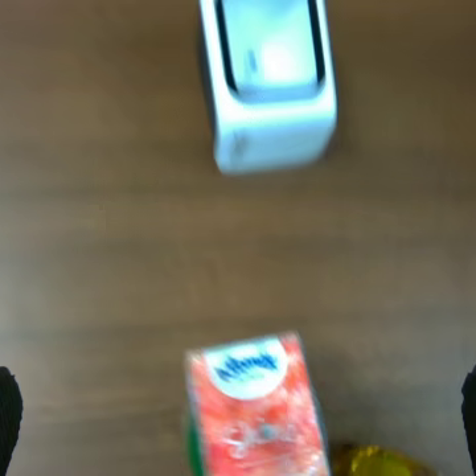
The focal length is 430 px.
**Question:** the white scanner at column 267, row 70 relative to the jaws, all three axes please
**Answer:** 0.6 inches to the right, then 1.8 inches up, then 9.3 inches forward

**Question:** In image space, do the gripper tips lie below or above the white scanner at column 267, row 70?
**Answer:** below

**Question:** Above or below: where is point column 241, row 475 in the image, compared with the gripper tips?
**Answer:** below

